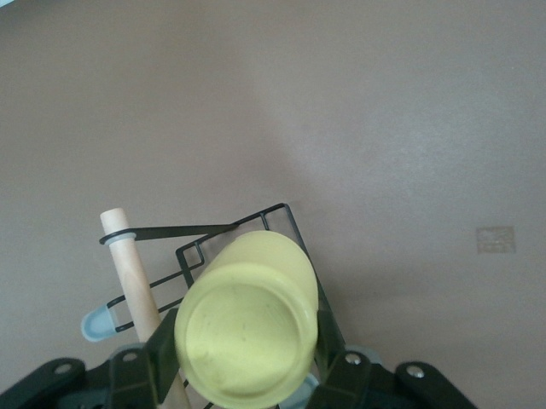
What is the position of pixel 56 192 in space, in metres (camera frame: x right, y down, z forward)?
(-0.269, -0.017, 0.403)

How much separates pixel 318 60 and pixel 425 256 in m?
0.215

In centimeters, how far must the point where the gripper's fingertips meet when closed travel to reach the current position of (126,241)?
7.9

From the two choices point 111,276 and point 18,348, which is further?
point 18,348

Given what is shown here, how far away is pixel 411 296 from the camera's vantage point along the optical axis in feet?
0.980

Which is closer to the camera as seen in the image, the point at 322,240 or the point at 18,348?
the point at 322,240

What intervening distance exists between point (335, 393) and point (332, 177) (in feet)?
0.809

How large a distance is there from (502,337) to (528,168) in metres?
0.147

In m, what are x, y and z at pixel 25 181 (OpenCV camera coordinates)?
(-0.318, -0.030, 0.415)

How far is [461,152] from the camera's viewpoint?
0.963 ft

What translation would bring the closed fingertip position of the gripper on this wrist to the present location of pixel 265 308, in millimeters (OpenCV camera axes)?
(7, -21, -40)

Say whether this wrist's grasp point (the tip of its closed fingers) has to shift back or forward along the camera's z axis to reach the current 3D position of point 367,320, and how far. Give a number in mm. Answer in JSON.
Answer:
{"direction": "forward", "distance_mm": 144}

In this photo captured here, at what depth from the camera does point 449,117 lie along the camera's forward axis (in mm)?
297

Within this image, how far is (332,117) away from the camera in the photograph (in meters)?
0.324

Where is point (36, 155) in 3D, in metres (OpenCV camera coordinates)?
(-0.301, -0.064, 0.412)

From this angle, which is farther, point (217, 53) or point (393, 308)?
point (217, 53)

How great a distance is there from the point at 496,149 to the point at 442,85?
0.074m

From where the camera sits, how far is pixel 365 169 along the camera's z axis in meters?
0.314

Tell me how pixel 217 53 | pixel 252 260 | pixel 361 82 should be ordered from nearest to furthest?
pixel 252 260 < pixel 361 82 < pixel 217 53

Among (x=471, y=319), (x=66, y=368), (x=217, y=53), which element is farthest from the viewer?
(x=217, y=53)

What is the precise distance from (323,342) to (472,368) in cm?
23.6

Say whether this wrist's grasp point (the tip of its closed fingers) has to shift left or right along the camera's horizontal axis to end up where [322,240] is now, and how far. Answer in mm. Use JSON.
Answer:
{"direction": "right", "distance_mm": 57}

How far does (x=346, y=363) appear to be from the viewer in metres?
0.110

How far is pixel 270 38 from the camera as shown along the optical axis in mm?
342

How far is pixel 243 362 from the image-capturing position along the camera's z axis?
124 millimetres

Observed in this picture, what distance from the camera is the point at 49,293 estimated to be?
400mm

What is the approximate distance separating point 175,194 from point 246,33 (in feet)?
0.620
